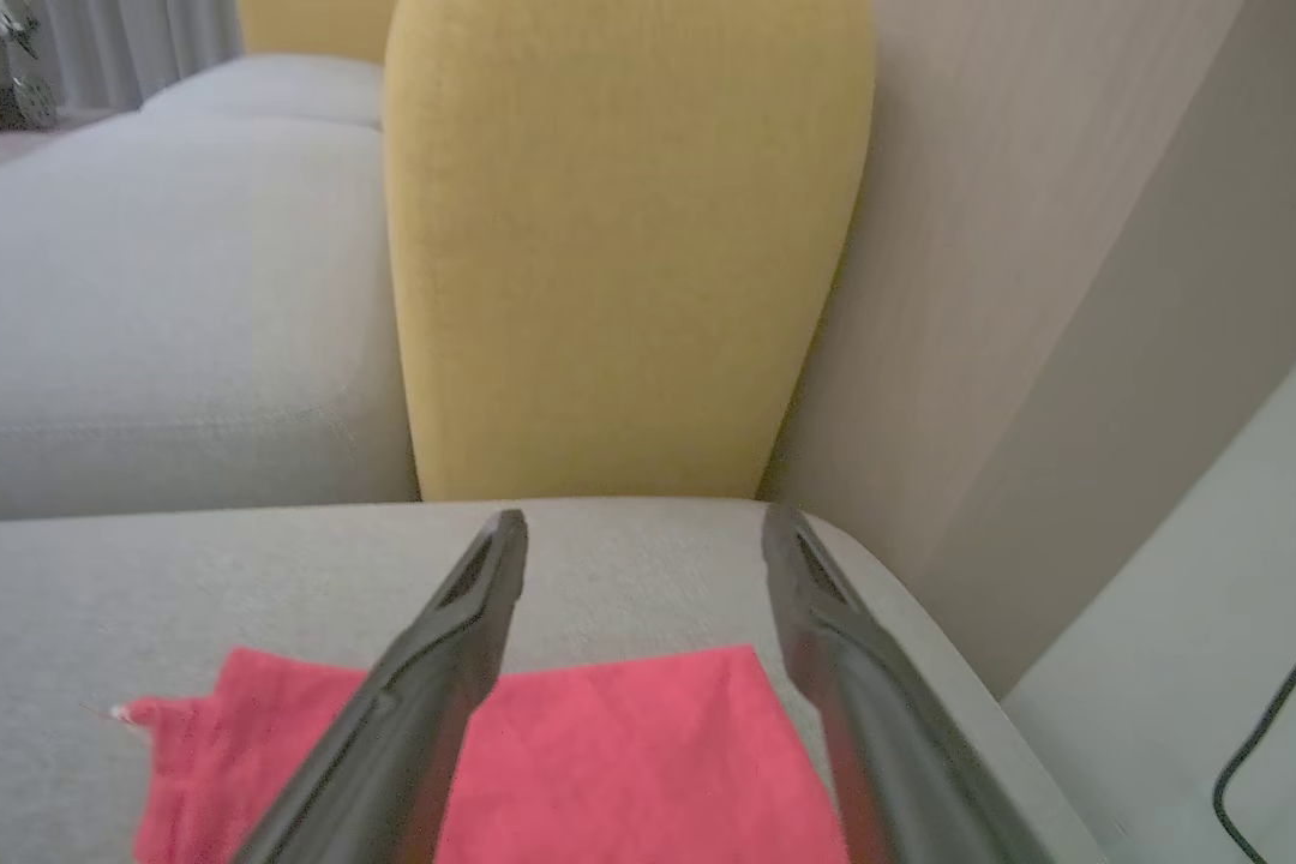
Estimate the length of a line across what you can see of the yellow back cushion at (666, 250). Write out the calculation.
Physical span ≈ 29.8 cm
Opposite edges: (390, 250), (843, 250)
Span in the image = 843 - 390 = 453 px
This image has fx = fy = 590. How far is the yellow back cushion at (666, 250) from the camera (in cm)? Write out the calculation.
Depth = focal length × physical span / span in the image = 590 × 29.8 / 453 = 38.8 cm
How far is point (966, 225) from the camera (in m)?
0.35
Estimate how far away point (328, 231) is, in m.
0.69
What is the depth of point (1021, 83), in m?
0.31
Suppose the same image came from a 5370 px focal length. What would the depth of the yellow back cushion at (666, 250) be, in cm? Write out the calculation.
Depth = focal length × physical span / span in the image = 5370 × 29.8 / 453 = 353.3 cm
